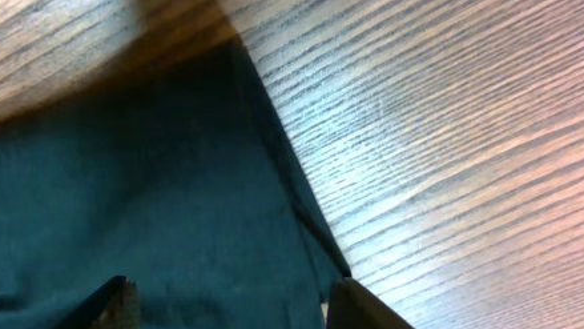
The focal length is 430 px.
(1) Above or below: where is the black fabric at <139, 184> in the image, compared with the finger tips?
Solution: Above
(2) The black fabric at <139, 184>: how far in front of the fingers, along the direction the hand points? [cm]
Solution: Approximately 7.1cm
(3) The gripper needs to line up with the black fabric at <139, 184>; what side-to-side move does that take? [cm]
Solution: Left: 3.6cm
